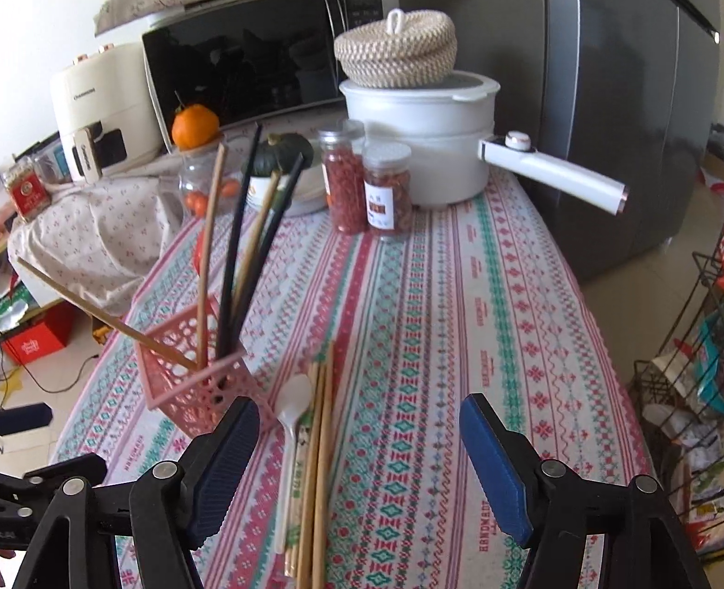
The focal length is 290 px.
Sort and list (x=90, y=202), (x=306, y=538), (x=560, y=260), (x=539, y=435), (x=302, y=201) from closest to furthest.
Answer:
1. (x=306, y=538)
2. (x=539, y=435)
3. (x=560, y=260)
4. (x=302, y=201)
5. (x=90, y=202)

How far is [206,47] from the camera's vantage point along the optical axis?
1.471 feet

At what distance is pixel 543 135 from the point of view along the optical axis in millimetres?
502

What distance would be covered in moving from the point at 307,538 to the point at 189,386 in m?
0.134

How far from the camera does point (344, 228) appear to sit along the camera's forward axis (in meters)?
0.467

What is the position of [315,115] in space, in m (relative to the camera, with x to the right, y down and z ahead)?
(-0.095, -0.370, 0.637)

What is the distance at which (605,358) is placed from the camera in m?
0.278

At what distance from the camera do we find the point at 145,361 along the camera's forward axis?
0.213m

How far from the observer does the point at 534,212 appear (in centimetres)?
47.7

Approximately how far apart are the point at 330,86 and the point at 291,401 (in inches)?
23.36

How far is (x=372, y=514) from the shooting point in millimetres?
211

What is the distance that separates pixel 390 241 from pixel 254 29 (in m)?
0.468

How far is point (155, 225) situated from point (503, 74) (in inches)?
30.14

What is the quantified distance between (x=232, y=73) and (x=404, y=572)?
0.729 metres

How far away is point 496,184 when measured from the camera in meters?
0.548

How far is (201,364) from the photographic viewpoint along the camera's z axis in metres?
0.234

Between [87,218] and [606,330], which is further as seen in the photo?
[606,330]

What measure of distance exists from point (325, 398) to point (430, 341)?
0.376 ft

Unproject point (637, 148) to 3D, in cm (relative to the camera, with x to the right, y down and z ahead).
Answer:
(60.9, -32.9, 52.4)

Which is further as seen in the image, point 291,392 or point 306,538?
point 291,392

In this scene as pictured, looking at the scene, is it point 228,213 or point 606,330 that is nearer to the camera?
point 228,213

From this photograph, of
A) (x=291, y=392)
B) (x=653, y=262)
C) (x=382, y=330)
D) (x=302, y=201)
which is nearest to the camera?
(x=291, y=392)

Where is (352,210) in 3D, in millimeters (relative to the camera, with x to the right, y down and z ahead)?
(-12, -110, 444)
